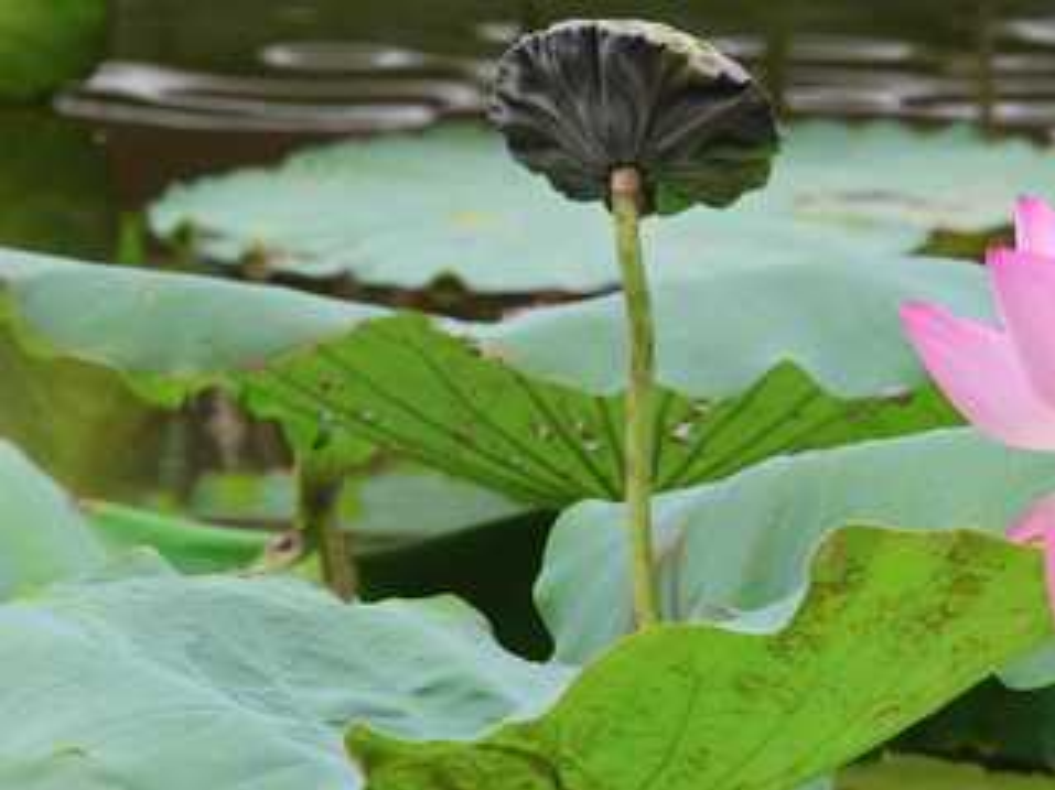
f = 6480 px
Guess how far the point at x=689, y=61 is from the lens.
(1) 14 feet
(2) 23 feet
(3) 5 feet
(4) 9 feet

(4) 9 feet

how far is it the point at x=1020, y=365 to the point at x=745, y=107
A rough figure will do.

1 foot.

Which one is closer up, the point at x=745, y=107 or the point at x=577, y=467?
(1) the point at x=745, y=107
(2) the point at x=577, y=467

(1) the point at x=745, y=107

